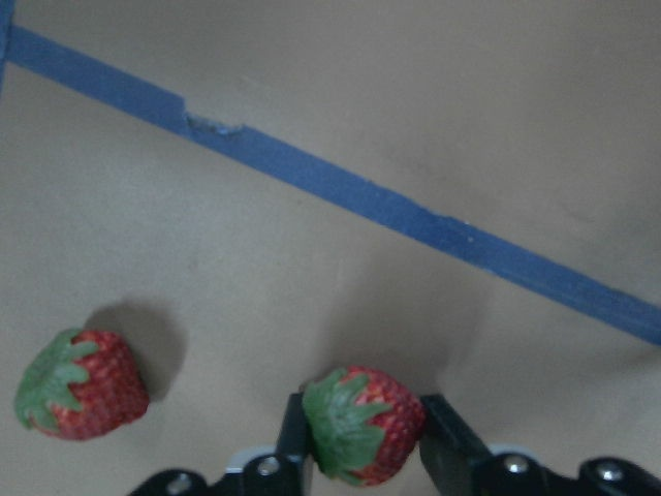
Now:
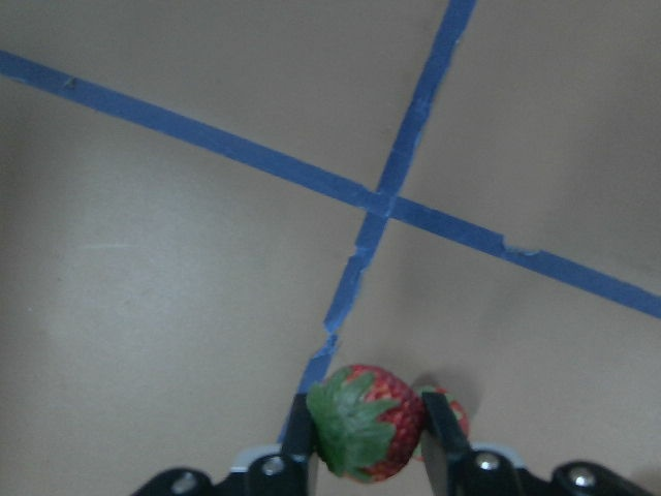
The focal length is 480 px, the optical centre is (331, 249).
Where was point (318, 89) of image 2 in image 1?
out of view
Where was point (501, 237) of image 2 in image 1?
[180, 100]
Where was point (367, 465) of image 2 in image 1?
moved
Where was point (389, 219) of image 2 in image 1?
[6, 64]
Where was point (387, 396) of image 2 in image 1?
moved
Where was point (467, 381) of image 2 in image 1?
[162, 323]
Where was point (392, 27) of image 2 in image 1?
out of view
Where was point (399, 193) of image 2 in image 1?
[12, 19]
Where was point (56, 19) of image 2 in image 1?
out of view
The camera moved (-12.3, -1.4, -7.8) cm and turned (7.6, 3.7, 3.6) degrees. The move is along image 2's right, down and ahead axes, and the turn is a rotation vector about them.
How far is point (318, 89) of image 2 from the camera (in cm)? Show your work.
Same point in image 1: out of view, so can't triangulate
Depth by eye ≈ 19.4 cm
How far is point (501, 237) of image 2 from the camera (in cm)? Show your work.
Same point in image 1: (180, 100)
Lens distortion: small
With the camera's turn undone = (180, 100) rotated by (-7.6, -3.7, -3.6) degrees = (143, 175)
Disparity in x = 143 - 501 = -358 px
Pixels from centre = 143 - 331 = -188 px
Depth = (focal length × move right - pixels from centre × move ahead) / disparity = (480 × (-12.3) - (-188) × (-7.8)) / (-358) = (-5904 - 1466.4) / (-358) = -7370.4 / (-358) = 20.6 cm
